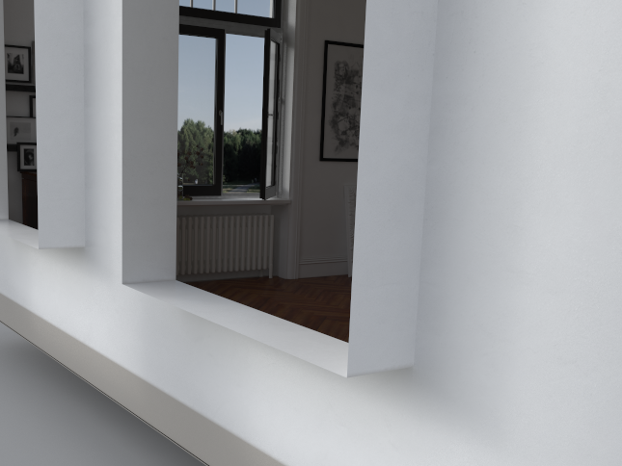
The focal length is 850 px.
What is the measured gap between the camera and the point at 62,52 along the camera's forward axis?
529 centimetres

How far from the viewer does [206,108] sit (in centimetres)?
918

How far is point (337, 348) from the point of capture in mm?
3207

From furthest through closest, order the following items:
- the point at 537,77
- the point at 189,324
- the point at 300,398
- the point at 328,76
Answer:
the point at 328,76 > the point at 189,324 > the point at 300,398 > the point at 537,77

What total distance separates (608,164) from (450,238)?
0.64m

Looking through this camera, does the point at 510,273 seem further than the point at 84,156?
No

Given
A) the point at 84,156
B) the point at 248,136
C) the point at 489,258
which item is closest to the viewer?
the point at 489,258

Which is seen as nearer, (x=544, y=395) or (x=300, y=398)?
(x=544, y=395)

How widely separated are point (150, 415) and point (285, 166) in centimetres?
516

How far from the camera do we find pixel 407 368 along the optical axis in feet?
9.90

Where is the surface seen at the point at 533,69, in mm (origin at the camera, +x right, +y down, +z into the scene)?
(651, -476, 2527)

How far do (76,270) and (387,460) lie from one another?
3179 millimetres

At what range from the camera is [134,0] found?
418cm

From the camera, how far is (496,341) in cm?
267

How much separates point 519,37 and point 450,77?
30cm

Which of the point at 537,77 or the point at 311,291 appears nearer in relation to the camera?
the point at 537,77

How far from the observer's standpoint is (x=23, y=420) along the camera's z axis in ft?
19.5

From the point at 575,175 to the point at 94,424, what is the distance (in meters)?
4.42

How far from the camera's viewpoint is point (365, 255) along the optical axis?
9.17 ft

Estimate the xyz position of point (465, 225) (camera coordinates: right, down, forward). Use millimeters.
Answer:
(499, -23, 2767)

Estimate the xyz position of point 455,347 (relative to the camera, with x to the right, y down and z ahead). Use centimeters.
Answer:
(48, 38, 282)

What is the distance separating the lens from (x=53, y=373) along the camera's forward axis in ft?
23.2

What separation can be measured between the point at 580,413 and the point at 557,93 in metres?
0.92
